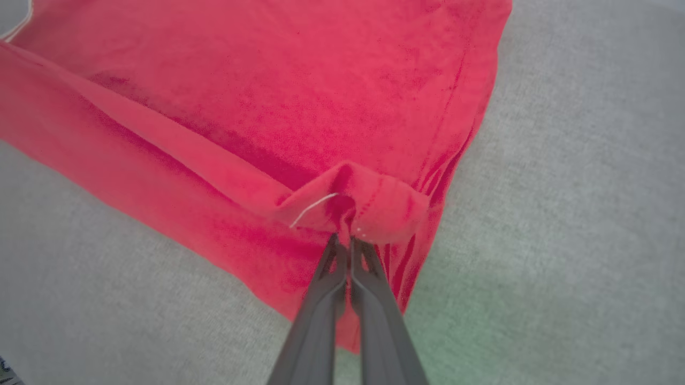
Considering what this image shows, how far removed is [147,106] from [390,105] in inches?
6.14

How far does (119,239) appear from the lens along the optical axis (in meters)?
0.167

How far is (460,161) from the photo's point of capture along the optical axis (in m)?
0.152

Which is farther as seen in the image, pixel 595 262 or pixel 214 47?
pixel 214 47

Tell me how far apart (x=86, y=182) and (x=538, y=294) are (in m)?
0.278

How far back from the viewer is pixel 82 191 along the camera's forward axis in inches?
7.07

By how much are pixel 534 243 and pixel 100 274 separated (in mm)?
259

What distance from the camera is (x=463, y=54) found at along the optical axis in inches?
6.33

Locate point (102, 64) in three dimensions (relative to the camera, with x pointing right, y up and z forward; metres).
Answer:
(-0.171, 0.092, 0.183)

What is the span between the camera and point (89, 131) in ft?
0.533

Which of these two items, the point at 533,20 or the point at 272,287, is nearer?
the point at 272,287

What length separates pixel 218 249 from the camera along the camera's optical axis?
0.481ft

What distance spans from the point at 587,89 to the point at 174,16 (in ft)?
0.941

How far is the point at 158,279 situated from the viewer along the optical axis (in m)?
0.158

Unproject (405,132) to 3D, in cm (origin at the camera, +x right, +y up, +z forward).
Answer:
(3.8, 3.5, 15.5)

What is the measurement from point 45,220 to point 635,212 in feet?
1.241

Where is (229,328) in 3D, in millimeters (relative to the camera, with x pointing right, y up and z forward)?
(-62, -76, 146)

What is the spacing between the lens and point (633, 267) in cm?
13.0

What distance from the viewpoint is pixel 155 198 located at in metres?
0.156

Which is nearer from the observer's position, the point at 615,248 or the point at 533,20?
the point at 615,248

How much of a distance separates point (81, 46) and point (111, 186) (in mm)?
121
